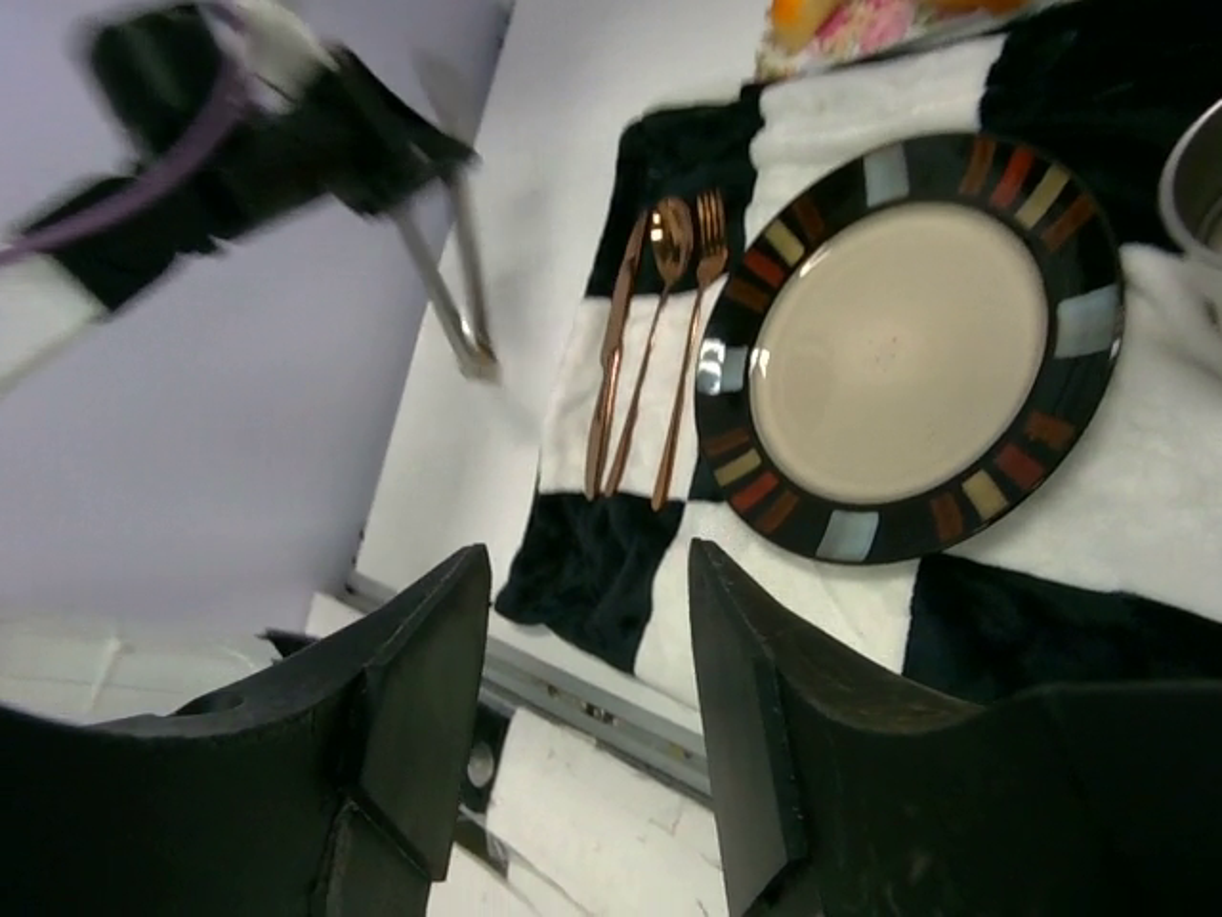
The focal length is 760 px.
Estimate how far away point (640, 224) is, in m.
0.554
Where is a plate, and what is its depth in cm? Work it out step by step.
Pixel: (909, 348)
Edges: (741, 516), (1077, 180)
Span in pixels = √((1077 − 741)² + (516 − 180)²) = 475 px
Physical span ≈ 21.6 cm
Depth = focal length × physical span ÷ span in pixels = 760 × 21.6 ÷ 475 = 34.6 cm
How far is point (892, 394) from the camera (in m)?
0.375
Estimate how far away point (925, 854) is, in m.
0.047
